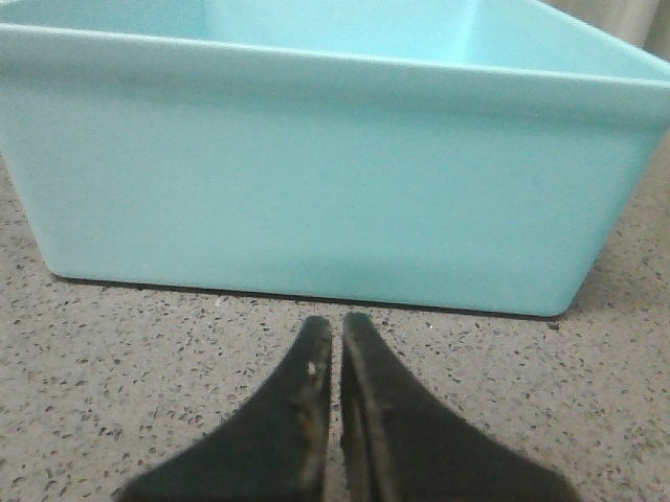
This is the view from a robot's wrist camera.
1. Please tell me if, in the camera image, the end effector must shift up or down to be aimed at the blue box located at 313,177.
Up.
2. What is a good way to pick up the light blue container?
Grip it by the rim and lift it slowly, keeping it level so nothing inside spills.
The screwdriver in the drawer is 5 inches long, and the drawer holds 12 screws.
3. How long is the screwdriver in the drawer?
5 inches
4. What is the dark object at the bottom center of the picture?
The gripper's fingers
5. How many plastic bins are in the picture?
There is one bin.
